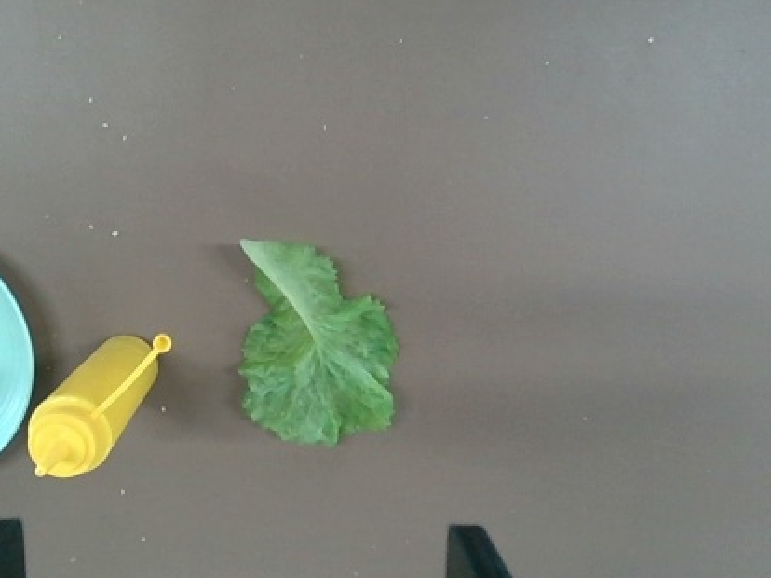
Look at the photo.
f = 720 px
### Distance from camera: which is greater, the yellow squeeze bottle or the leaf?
the leaf

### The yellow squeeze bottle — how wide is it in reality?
about 4.6 cm

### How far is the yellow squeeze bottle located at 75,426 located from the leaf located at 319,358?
about 19.2 cm

